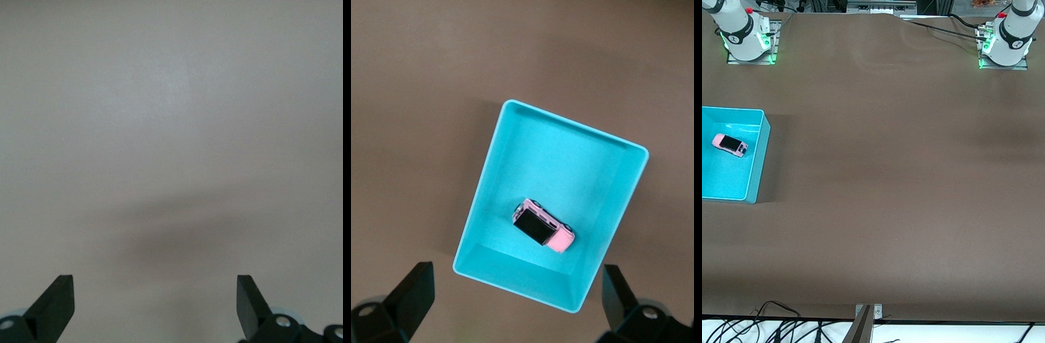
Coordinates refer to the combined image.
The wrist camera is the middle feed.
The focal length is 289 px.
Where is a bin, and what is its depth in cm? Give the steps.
Location: (493, 186)
Edges: (517, 293), (578, 123)
Span in the image = √((578 - 517)² + (293 - 123)²) = 181 px
Physical span ≈ 31.9 cm
Depth = focal length × physical span / span in the image = 289 × 31.9 / 181 = 50.9 cm
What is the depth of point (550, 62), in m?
0.51
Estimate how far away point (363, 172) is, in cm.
56.7
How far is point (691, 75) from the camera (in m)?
0.50
